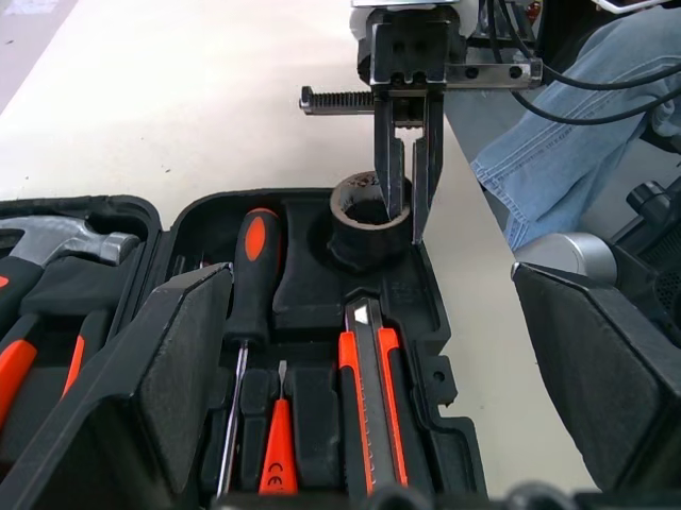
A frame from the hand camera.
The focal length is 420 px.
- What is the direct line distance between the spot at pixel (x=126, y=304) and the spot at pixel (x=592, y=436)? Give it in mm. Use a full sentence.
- As the crow flies, the spot at pixel (x=126, y=304) to the spot at pixel (x=592, y=436) is 197 millimeters.
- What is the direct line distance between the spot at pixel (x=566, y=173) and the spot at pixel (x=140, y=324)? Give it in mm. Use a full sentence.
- As the crow flies, the spot at pixel (x=566, y=173) to the spot at pixel (x=140, y=324) is 827 millimeters.
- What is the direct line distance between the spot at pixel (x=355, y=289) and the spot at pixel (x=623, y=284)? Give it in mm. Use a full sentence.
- As the crow flies, the spot at pixel (x=355, y=289) to the spot at pixel (x=623, y=284) is 309 millimeters.
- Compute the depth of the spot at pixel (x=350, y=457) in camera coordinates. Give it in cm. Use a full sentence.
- Seen from the camera, the spot at pixel (x=350, y=457) lies at a depth of 16.4 centimeters.
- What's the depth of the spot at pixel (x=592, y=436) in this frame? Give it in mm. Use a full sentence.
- The camera sees the spot at pixel (x=592, y=436) at a depth of 72 millimeters.
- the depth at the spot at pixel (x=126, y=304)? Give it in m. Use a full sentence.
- The depth of the spot at pixel (x=126, y=304) is 0.203 meters.
